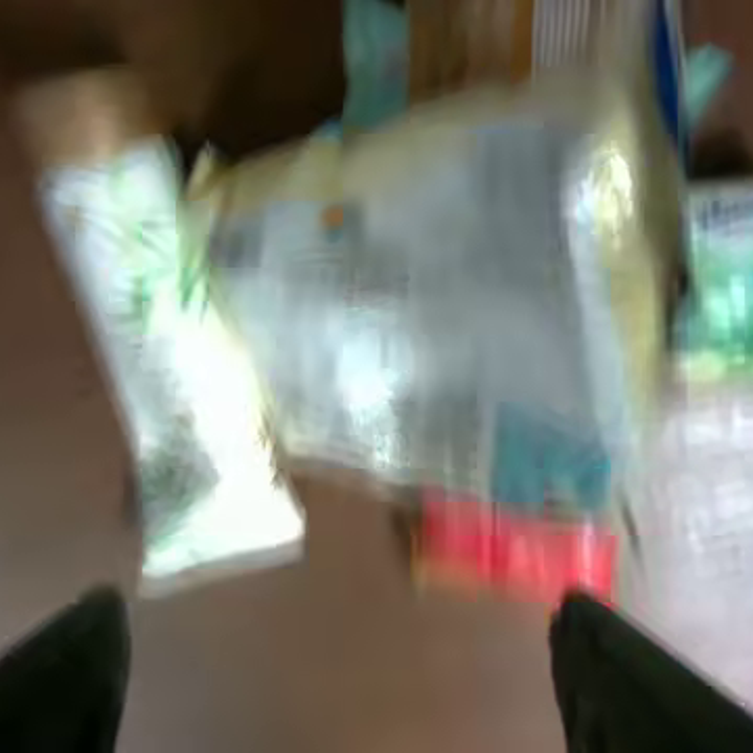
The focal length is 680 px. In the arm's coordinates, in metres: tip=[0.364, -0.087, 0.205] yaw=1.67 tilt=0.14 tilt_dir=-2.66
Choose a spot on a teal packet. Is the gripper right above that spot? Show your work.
Teal packet: pixel (749, 218)
Where the gripper would land: (361, 357)
Offset right in the picture ≈ 0.151 m
Offset up in the picture ≈ 0.043 m
Picture right, in the arm's axes = (cos(yaw), sin(yaw)) = (cos(1.67), sin(1.67)) = (-0.099, 0.995)
Picture up, in the arm's axes = (-sin(yaw), cos(yaw)) = (-0.995, -0.099)
Move = offset right * picture right + offset up * picture up = 0.151 * (-0.099, 0.995) + 0.043 * (-0.995, -0.099) = (-0.058, 0.146) m
Goal = tip + move = (0.364, -0.087) + (-0.058, 0.146) = (0.306, 0.059) m
Distance to move = sqrt((-0.058)^2 + 0.146^2) = 0.157 m
Lined up (within 0.02 m)? 0.157 >= 0.02, so no
